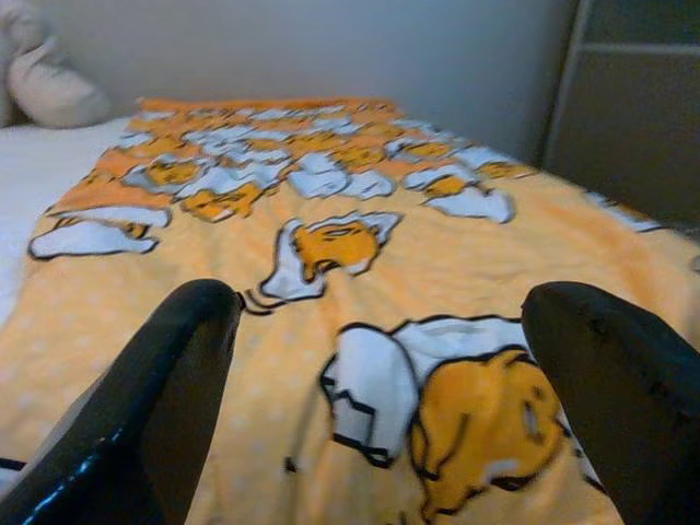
3D distance between the point at (348, 248) and the point at (502, 342)	19.7 cm
the point at (98, 266) depth estimate	41.1 cm
range to the point at (339, 475)	33.0 cm
the point at (71, 93) depth estimate	109.2 cm
range the point at (314, 175) to the point at (71, 93)	77.2 cm
the point at (98, 266) to the point at (136, 267) dist	3.2 cm
